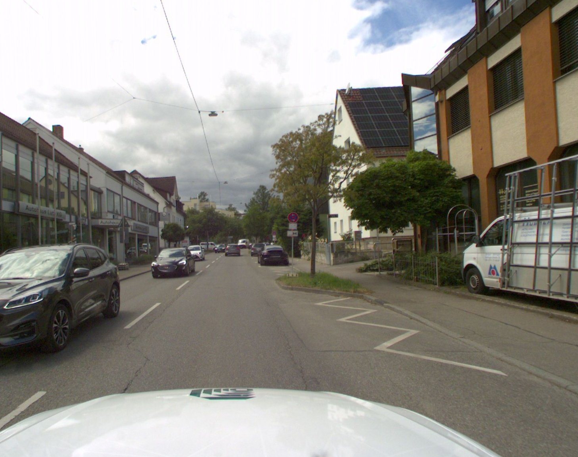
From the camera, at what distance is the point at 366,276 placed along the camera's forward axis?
15634mm

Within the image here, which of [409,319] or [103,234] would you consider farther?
[103,234]

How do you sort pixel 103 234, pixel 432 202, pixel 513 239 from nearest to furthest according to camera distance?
pixel 513 239
pixel 432 202
pixel 103 234

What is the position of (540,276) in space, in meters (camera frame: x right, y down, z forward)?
(4.53, 0.90, 8.21)

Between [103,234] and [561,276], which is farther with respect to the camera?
[103,234]

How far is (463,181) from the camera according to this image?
1641 centimetres

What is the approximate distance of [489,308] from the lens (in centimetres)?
826

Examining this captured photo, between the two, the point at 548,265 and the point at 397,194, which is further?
the point at 397,194

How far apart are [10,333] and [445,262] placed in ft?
35.8

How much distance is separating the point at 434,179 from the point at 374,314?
25.3 ft

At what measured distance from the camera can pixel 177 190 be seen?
6499cm

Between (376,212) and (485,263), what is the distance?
417 cm

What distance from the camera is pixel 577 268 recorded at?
749cm

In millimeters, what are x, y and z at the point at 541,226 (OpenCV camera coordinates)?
(4662, -11, 8456)

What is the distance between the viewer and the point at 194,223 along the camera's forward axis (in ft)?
253

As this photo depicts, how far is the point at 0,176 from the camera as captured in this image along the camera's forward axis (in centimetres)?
1519

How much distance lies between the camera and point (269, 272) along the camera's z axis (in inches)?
783

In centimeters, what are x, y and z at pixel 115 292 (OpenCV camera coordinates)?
(-391, 141, 805)

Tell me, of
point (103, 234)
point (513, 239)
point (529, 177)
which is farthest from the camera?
point (103, 234)

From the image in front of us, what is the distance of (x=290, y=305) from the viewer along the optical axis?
359 inches

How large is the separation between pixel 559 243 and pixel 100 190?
28.8m

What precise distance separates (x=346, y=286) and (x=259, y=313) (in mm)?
4238

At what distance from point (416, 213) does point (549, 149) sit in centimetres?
366
